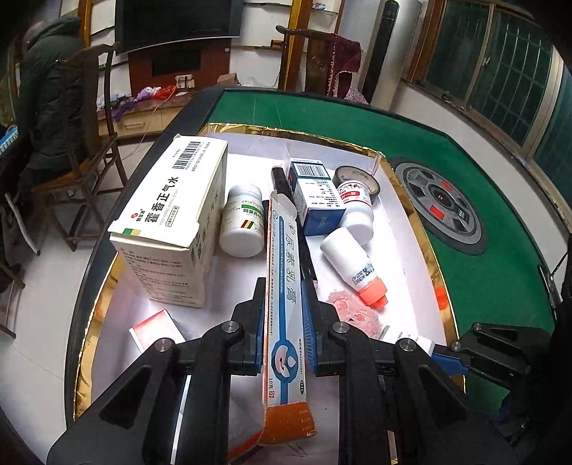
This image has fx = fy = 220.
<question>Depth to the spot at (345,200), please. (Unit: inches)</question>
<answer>approx. 7.5 inches</answer>
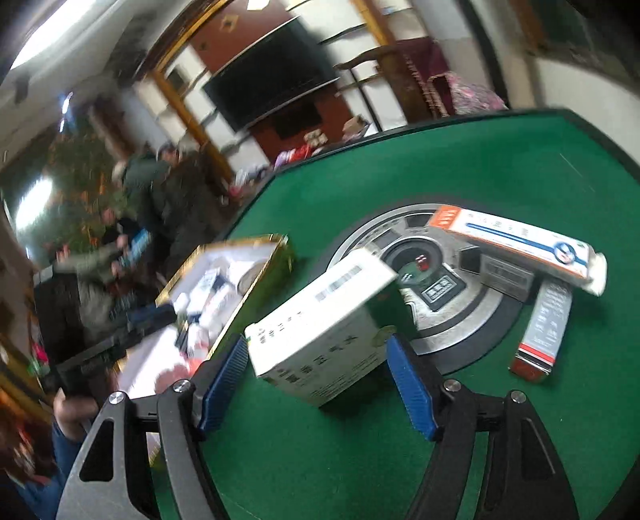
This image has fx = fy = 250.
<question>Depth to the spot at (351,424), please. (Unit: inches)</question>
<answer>approx. 5.9 inches</answer>
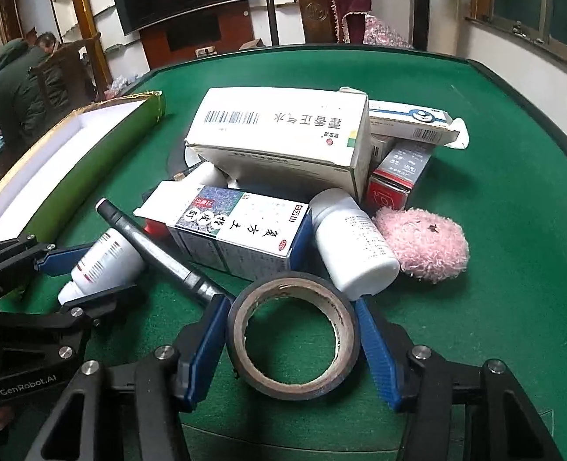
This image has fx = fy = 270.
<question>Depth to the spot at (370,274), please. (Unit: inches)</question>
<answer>approx. 4.9 inches</answer>
